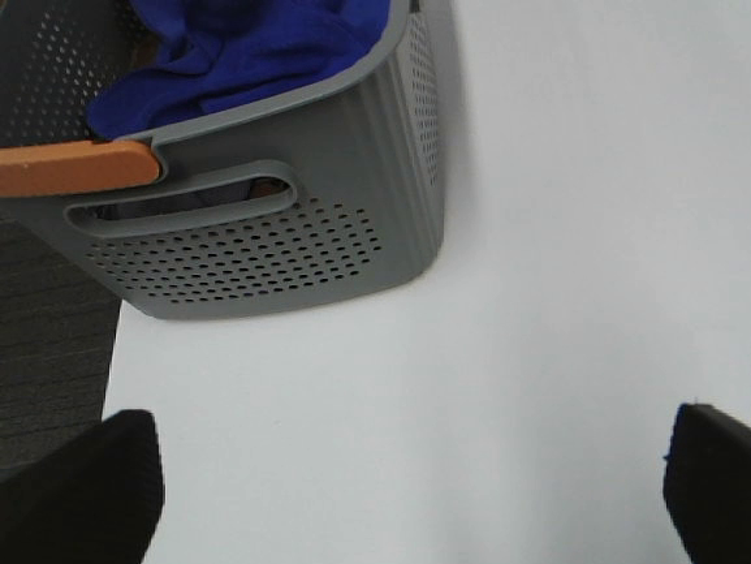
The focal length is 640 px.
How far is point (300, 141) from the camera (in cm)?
29.7
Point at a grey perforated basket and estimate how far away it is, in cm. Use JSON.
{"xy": [273, 248], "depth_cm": 37.1}
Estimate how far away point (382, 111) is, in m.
0.302
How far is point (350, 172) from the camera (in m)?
0.325
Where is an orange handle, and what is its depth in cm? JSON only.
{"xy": [77, 167], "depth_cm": 28.8}
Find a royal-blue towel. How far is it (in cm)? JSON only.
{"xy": [247, 54], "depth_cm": 47.8}
